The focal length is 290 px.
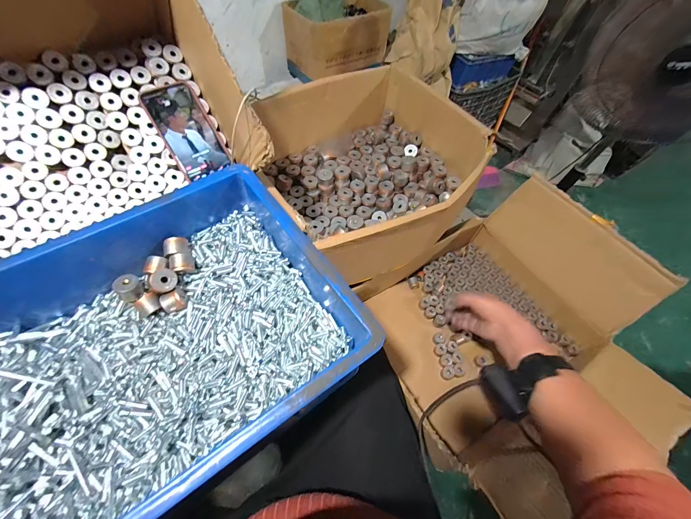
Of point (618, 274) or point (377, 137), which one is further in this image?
point (377, 137)

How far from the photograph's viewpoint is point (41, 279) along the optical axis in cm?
32.2

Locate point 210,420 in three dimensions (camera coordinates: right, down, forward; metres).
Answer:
(-0.144, 0.172, 0.312)

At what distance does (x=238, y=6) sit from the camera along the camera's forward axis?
983mm

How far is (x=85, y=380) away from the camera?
0.319 m

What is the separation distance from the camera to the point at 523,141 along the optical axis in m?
2.010

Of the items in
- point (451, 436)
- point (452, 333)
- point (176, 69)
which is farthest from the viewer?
point (452, 333)

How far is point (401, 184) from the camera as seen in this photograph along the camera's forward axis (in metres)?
0.698

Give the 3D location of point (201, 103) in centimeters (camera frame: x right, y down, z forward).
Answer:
(-23.7, -25.7, 48.2)

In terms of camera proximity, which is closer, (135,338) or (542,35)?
(135,338)

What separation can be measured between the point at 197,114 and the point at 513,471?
0.730m

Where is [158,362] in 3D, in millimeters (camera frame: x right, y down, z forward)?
(-218, 120, 340)

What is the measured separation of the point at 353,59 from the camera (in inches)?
45.10

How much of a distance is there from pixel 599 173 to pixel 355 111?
204.5 cm

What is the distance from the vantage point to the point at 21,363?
0.322m

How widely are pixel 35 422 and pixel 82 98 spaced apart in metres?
0.444

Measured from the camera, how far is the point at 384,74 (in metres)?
0.717

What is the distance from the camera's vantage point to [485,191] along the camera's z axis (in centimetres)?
189.7

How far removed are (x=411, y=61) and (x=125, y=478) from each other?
148.1 cm

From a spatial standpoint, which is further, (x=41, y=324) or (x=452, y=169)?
(x=452, y=169)

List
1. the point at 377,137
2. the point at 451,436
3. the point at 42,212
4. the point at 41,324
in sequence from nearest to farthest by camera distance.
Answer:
the point at 41,324 < the point at 42,212 < the point at 451,436 < the point at 377,137

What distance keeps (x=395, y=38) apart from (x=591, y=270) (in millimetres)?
1256

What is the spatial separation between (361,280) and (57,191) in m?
0.497
